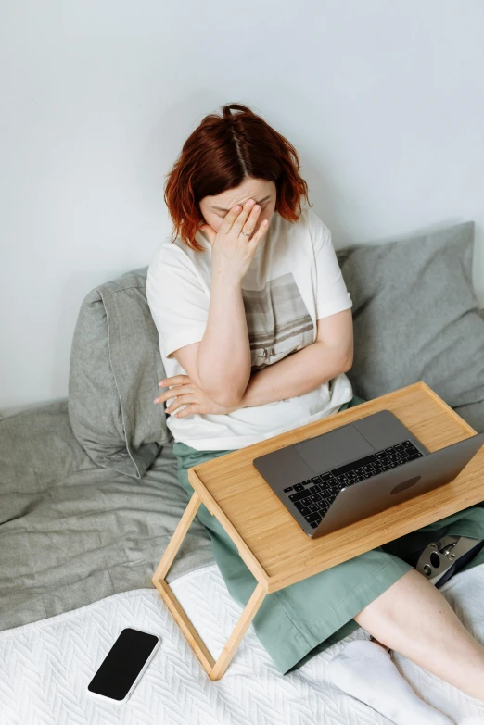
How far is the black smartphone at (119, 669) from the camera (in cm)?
135.6
